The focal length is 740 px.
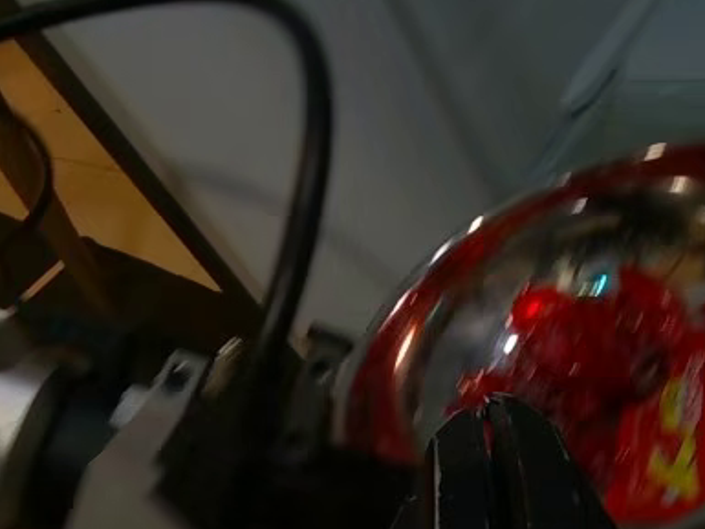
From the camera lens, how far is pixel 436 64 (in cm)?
37.4

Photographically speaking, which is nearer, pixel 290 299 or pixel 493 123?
pixel 290 299

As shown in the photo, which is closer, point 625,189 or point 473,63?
point 625,189

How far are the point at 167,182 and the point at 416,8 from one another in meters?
0.150

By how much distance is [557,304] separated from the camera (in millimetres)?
254

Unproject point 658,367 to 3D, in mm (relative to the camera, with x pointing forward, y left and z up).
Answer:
(221, -95, -32)

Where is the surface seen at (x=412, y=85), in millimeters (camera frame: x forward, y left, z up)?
(365, -30, 88)

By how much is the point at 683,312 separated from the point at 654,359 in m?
0.018

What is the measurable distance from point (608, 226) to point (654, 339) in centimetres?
4.5

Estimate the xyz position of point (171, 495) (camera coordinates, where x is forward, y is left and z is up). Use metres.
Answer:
(0.118, 0.028, -0.036)

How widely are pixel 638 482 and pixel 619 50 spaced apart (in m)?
0.355

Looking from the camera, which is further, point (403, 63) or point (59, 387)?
point (403, 63)

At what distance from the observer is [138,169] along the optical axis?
302mm

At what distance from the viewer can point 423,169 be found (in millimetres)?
377

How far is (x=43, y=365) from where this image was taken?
0.639ft

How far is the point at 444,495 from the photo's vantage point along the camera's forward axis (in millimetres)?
80

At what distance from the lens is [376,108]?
0.352 m

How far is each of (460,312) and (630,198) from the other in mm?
74

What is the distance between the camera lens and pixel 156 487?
0.396 ft

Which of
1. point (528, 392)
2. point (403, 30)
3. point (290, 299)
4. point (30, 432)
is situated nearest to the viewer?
point (290, 299)

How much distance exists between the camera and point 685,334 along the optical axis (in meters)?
0.221

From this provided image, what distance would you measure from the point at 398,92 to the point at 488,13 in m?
0.080

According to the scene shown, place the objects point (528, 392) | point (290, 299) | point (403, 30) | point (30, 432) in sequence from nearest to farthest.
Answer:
point (290, 299) → point (30, 432) → point (528, 392) → point (403, 30)
